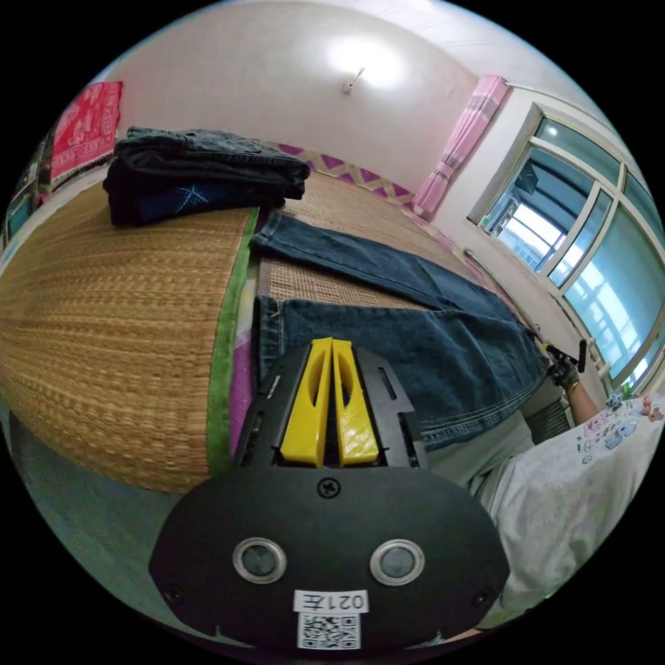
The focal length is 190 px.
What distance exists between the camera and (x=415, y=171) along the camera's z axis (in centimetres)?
177.4

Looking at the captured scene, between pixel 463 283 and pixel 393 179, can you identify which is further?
pixel 393 179

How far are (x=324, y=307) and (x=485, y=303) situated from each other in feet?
2.462

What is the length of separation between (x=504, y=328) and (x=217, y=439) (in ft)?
2.321

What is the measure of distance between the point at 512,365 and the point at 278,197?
2.593ft

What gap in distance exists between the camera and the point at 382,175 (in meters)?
1.814

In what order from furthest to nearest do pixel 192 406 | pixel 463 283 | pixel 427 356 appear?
pixel 463 283
pixel 427 356
pixel 192 406

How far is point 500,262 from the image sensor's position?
4.388 ft

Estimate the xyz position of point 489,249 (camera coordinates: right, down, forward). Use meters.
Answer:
(1.461, -0.855, 1.419)

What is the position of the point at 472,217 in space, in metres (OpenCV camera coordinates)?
(1.450, -1.289, 1.552)

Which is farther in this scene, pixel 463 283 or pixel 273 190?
pixel 463 283

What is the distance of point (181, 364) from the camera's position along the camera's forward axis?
148 mm

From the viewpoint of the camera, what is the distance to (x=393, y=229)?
0.768 meters

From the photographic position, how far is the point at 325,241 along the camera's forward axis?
0.389 meters

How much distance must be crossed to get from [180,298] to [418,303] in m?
0.419

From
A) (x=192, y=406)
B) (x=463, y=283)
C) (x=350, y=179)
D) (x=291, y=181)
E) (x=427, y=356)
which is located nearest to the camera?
(x=192, y=406)

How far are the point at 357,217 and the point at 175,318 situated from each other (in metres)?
0.728

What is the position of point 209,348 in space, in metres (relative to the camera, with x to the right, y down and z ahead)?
(-0.128, 0.010, 0.170)

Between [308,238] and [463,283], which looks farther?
[463,283]

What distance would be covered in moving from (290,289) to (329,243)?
0.578 feet

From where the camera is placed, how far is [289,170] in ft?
1.165

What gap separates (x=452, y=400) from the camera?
0.257m

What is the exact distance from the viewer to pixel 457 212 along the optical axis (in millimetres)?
1656
